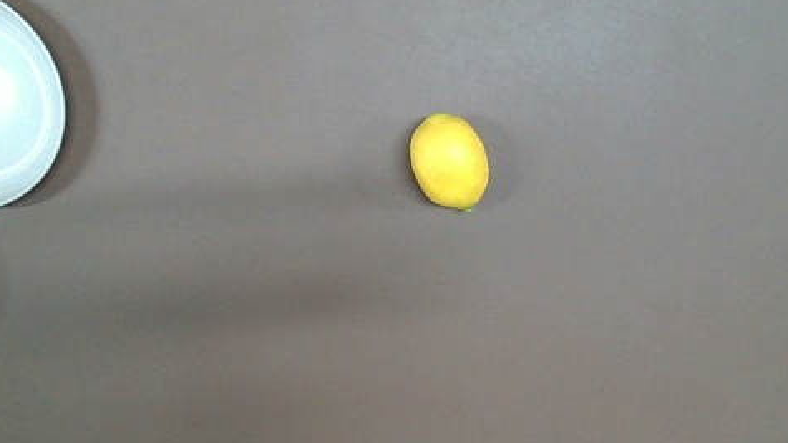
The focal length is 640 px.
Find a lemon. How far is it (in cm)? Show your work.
Location: (448, 161)
Opposite edges: (449, 113), (449, 208)
Size in the image = 208 − 113 = 95 px
Actual size ≈ 8.0 cm
Depth = focal length × actual size ÷ size in the image = 640 × 8.0 ÷ 95 = 53.9 cm
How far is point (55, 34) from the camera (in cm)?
57.3
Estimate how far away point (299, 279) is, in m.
0.611
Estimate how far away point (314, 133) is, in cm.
58.9
